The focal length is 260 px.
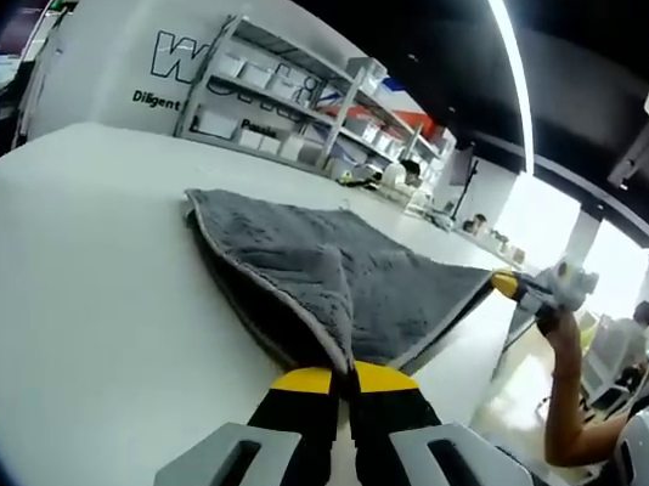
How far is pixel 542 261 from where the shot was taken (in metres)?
4.23

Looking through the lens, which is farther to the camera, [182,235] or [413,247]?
[413,247]

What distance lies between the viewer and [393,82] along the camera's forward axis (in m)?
3.61

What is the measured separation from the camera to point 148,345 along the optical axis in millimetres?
103

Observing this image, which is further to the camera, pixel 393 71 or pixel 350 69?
pixel 393 71

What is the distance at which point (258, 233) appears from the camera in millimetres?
256

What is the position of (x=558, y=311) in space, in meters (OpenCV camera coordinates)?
(0.348, 0.101, 0.255)

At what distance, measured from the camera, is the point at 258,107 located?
259.1cm

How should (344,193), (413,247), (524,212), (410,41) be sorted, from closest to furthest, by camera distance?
(413,247)
(344,193)
(410,41)
(524,212)

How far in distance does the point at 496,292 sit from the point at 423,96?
4.51 meters

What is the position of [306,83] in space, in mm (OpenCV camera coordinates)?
(-252, -2003, 2786)

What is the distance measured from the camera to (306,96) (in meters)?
2.90

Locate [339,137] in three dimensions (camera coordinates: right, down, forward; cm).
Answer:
(20.2, -151.7, 350.2)

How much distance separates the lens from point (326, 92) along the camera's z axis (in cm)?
298.4

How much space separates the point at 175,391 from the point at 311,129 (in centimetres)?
341.3

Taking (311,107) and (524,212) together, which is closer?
(311,107)

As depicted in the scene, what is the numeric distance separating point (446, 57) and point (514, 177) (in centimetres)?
395.2

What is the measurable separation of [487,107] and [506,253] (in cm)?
239.8

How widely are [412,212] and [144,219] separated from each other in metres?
1.40

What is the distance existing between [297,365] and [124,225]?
0.654ft

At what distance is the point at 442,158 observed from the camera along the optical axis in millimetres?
4797

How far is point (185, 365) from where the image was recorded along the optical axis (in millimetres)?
105

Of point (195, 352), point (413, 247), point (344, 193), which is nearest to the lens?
point (195, 352)
